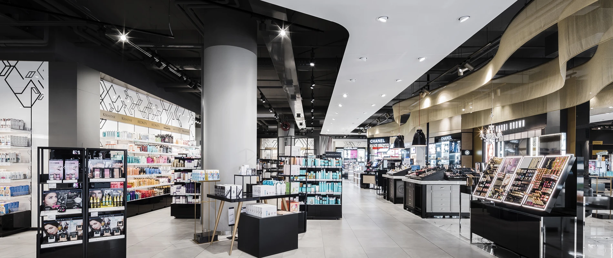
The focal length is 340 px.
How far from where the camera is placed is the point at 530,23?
4523mm

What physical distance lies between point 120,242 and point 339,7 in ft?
14.2

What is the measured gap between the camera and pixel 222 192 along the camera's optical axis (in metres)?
5.54

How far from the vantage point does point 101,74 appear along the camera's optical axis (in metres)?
8.29

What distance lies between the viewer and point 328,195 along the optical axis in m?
8.75

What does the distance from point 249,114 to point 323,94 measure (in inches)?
376

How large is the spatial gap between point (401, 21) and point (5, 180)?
804 cm

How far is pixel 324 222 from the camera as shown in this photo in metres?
8.23

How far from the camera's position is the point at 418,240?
6.29 metres

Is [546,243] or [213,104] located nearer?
[546,243]

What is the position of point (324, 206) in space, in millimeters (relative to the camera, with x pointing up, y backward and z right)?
(-2008, -8672, 455)

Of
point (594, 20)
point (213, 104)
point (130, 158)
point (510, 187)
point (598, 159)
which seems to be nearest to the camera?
point (594, 20)

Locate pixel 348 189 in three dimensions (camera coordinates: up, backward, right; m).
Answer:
(-3.14, -17.33, 2.18)

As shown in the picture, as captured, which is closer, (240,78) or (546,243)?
(546,243)

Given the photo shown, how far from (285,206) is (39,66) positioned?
6.10 metres

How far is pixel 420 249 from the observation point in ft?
18.6

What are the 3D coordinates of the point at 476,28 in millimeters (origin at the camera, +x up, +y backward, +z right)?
(1398, -4648, 2360)

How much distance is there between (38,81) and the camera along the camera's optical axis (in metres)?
7.21

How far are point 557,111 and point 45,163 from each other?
38.4 ft

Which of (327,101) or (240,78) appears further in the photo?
(327,101)

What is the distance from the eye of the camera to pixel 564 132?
7.88 m

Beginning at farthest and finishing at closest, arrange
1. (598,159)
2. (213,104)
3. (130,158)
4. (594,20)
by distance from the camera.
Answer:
1. (598,159)
2. (130,158)
3. (213,104)
4. (594,20)

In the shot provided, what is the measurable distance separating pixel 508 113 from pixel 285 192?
298 inches
